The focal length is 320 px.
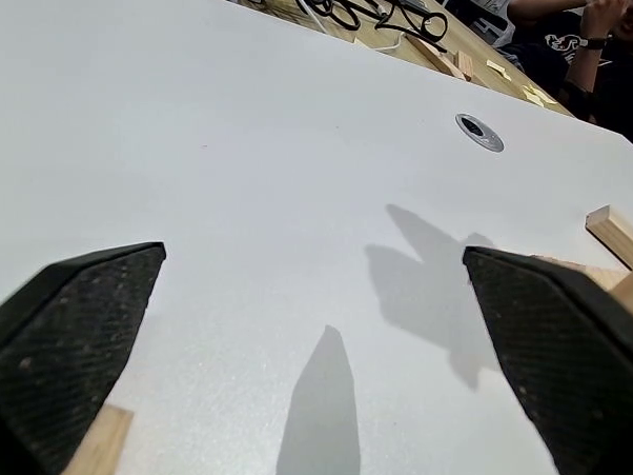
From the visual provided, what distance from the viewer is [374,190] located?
214 millimetres

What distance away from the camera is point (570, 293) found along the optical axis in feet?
0.199

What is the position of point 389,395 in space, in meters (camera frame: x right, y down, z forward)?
(0.030, 0.065, 0.129)

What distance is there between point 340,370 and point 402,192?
5.49 inches

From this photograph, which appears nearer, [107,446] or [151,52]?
[107,446]

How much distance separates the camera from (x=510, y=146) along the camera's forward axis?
374mm

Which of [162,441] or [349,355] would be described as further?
[349,355]

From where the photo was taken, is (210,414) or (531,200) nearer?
(210,414)

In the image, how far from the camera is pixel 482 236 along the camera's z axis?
0.757 ft

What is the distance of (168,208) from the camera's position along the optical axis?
143 mm

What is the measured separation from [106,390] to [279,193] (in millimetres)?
124

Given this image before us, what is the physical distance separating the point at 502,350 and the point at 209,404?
8.9 centimetres

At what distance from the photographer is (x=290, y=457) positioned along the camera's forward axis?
0.103 meters

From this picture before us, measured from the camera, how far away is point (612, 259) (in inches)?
11.59

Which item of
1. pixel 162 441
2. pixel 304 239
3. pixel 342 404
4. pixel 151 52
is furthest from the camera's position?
pixel 151 52

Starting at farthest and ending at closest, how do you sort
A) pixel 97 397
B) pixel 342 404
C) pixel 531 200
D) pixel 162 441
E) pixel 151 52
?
1. pixel 531 200
2. pixel 151 52
3. pixel 342 404
4. pixel 162 441
5. pixel 97 397

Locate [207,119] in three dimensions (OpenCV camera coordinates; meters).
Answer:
(-0.065, -0.070, 0.191)

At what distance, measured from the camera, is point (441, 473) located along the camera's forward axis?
0.387 ft

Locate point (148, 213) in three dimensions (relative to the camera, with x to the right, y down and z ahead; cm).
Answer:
(-7.2, -1.0, 13.7)

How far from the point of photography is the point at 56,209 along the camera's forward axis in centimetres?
12.3

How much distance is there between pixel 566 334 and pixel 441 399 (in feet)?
0.305
